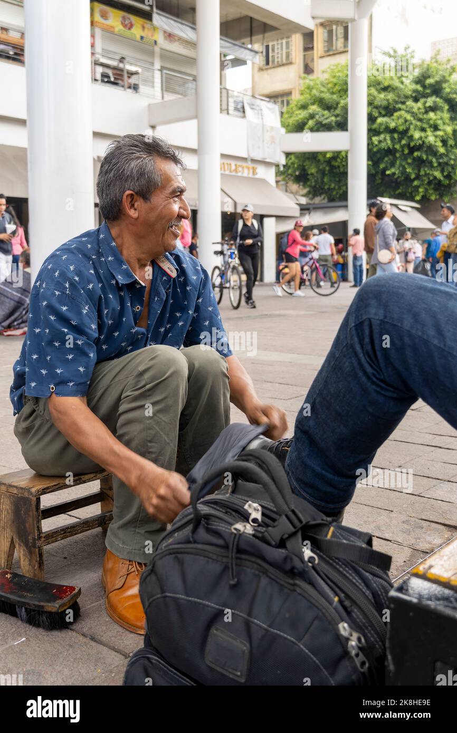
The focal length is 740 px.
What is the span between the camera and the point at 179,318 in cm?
256

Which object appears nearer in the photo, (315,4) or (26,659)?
(26,659)

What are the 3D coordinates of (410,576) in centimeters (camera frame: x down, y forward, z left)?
(38, 131, -32)

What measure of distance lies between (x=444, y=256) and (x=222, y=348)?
620cm

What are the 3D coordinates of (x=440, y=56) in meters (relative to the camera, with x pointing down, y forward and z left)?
(-19.29, 45.78, -13.16)

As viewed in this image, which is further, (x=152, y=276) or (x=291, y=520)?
(x=152, y=276)

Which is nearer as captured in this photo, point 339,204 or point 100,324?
point 100,324

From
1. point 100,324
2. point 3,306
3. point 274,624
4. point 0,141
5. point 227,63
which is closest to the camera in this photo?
point 274,624

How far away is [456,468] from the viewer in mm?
3607

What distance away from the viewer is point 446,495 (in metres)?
3.18

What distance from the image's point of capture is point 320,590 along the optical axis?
135 cm

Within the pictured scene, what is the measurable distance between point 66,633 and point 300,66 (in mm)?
46095

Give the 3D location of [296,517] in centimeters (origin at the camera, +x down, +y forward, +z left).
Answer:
(30, 144, -13)

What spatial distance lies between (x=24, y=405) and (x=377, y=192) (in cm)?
3617

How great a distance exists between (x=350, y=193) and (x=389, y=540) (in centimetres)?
2233

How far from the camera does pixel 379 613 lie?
1390mm

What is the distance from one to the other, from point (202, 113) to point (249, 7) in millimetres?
6450

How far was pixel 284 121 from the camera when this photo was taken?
38.8m

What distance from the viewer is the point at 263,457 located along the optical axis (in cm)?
157

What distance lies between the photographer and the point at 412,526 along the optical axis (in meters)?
2.82

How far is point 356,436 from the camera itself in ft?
5.11

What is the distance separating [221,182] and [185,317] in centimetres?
2154

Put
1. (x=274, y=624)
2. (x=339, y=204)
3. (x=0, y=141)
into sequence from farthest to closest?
(x=339, y=204), (x=0, y=141), (x=274, y=624)
